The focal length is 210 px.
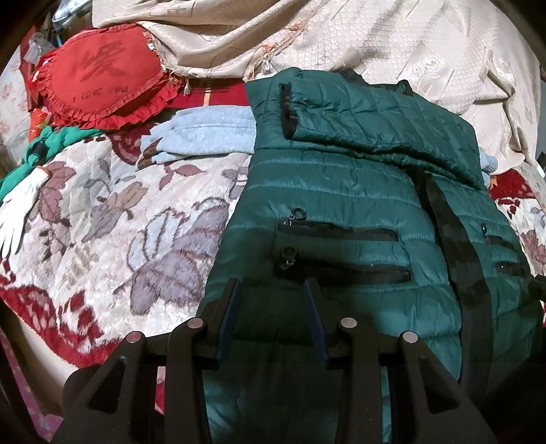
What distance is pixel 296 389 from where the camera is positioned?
100 millimetres

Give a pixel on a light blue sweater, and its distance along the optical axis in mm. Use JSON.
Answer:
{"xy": [205, 137], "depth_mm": 307}

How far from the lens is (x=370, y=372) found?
0.164 feet

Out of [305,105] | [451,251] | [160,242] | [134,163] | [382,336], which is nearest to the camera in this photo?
[382,336]

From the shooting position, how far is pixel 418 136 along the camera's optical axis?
0.751 ft

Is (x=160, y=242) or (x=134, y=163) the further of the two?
(x=134, y=163)

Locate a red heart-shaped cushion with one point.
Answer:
(102,85)

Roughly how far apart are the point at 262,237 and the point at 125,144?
1.255 ft

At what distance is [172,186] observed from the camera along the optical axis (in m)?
0.263

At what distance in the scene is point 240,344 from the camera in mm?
119

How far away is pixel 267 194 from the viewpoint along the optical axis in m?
0.199

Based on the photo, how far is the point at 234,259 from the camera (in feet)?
0.514

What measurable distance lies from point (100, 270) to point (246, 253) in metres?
0.183

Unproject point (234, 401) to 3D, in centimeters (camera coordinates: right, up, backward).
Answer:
(-2.4, -10.7, -9.7)

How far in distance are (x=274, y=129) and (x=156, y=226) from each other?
7.74 inches

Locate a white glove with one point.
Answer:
[17,212]

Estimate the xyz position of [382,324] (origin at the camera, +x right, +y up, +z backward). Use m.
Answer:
(0.073, -0.064, -0.117)

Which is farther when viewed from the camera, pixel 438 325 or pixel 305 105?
pixel 305 105

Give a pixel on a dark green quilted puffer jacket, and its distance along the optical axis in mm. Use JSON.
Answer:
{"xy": [358, 205], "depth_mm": 193}

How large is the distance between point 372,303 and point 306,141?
8.06 inches

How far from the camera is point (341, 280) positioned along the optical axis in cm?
14.4

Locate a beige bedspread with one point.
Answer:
[375,41]
